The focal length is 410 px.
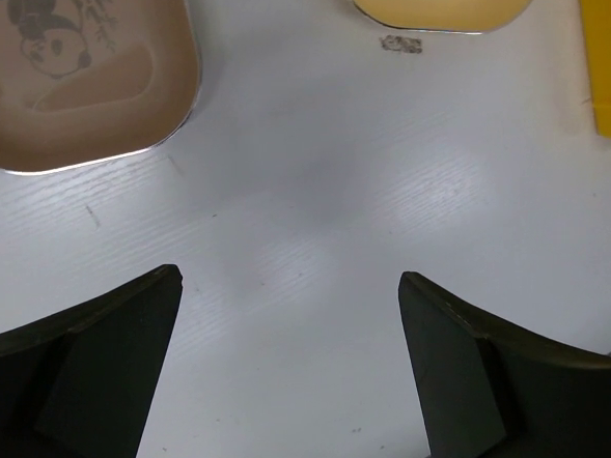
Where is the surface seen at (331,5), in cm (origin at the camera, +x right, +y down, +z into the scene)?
(1.7, -14.3, 26.0)

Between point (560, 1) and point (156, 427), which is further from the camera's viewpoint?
point (156, 427)

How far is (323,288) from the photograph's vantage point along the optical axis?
1.070 ft

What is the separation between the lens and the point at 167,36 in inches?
9.53

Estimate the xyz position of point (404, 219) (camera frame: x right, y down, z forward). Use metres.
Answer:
(0.078, -0.008, 0.323)

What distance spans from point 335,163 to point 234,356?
173mm

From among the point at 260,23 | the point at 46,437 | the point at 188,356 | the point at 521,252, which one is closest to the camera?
the point at 46,437

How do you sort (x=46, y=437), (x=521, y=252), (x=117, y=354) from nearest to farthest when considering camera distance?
(x=46, y=437) < (x=117, y=354) < (x=521, y=252)

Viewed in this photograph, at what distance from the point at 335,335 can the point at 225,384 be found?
0.327ft

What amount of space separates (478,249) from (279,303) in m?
0.177

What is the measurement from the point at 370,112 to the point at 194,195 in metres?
0.136

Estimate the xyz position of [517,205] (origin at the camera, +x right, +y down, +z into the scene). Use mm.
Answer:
(180, -20, 345)

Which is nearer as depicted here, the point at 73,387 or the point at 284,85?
the point at 73,387

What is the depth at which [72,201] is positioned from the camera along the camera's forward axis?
0.857 ft

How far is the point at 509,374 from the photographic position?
0.225 feet

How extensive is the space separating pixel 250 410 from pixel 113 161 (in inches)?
9.14

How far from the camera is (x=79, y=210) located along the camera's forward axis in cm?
26.4

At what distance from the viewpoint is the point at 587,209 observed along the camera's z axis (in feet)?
1.199

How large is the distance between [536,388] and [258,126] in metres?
0.242

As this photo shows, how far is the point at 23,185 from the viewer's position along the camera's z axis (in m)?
0.251

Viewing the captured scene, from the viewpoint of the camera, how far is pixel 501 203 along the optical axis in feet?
1.117

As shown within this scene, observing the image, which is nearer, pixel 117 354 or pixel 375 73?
pixel 117 354

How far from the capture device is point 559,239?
14.53 inches
